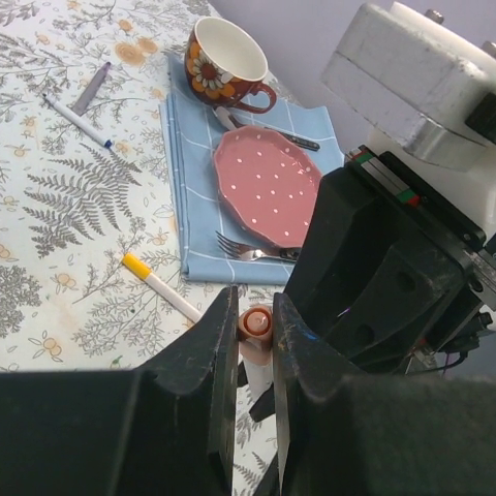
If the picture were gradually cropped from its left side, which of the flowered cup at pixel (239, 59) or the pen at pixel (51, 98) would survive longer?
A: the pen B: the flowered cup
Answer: B
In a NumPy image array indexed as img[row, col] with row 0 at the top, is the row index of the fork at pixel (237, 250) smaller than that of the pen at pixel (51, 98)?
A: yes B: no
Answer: B
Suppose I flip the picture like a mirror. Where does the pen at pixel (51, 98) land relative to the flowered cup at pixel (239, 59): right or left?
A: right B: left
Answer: A
